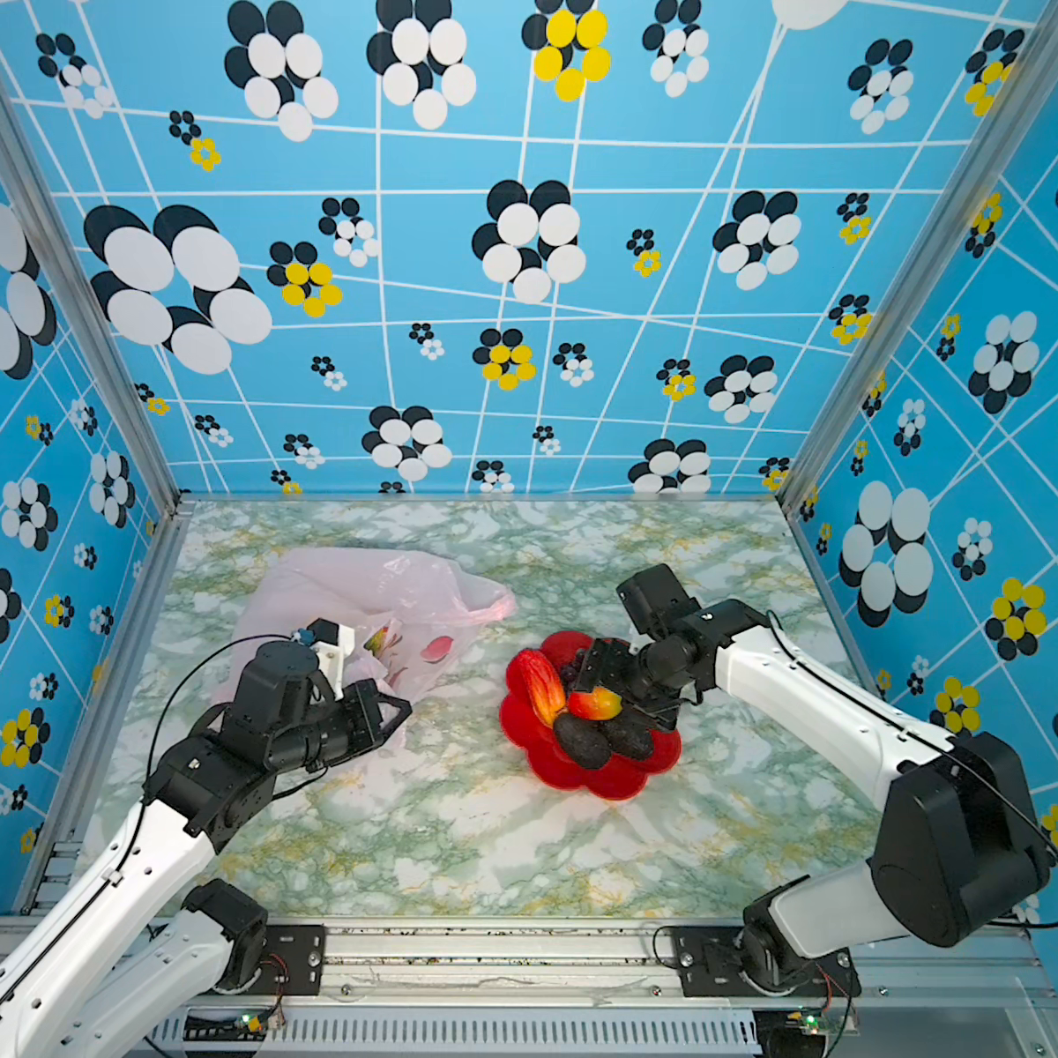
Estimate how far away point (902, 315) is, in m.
0.941
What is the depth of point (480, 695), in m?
0.978
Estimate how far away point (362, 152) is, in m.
0.824
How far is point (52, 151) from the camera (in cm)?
81.3
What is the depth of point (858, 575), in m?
1.068
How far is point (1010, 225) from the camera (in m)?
0.787
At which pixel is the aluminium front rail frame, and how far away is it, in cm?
(420, 989), 73.9 cm
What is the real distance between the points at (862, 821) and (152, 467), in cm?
124.6
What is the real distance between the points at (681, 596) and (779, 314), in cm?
56.2
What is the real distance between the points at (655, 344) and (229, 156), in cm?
66.4
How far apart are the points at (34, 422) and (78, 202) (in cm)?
29.8
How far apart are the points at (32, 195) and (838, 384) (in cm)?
120.9
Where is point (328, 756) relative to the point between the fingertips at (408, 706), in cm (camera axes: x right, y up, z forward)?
-7.4, -2.4, -10.4
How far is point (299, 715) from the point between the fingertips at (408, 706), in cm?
18.4
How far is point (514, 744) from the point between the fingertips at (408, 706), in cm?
21.1
